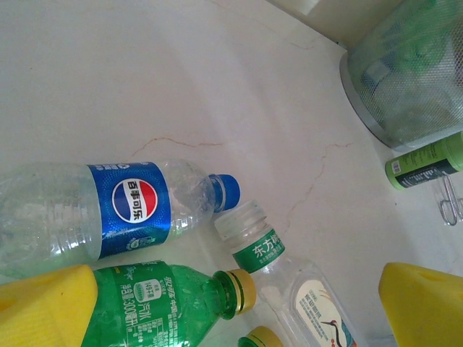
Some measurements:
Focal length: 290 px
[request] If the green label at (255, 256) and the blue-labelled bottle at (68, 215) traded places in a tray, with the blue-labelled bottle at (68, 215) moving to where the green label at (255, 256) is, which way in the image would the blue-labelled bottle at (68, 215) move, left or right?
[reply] right
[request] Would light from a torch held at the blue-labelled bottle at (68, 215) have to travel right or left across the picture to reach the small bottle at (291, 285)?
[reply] right
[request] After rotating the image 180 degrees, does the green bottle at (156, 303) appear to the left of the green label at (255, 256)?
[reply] no
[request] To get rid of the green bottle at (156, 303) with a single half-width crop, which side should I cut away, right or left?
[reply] left
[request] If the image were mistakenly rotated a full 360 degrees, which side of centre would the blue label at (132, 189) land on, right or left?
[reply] left
